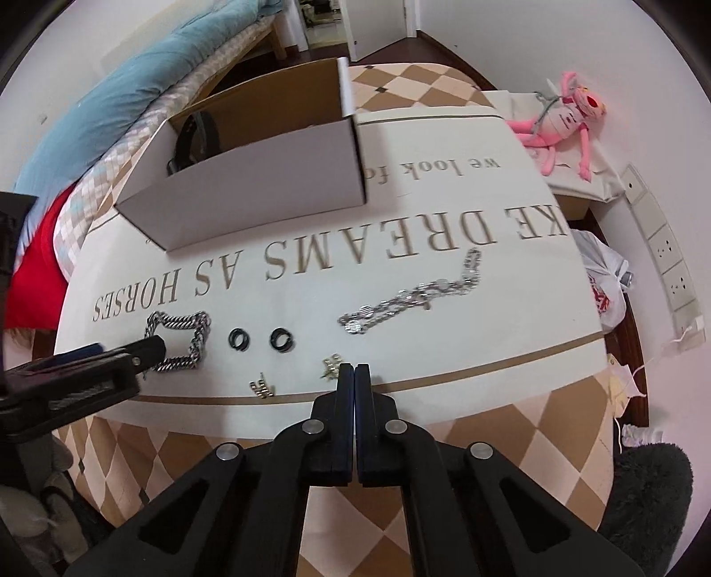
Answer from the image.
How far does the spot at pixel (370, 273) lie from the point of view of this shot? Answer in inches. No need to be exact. approximately 6 in
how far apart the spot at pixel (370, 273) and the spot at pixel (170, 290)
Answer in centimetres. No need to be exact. approximately 16 cm
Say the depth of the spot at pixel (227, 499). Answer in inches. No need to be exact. approximately 2 in
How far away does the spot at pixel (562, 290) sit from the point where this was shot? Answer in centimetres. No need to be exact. approximately 14 cm
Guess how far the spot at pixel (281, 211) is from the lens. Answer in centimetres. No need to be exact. approximately 18 cm
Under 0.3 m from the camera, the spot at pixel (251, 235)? yes
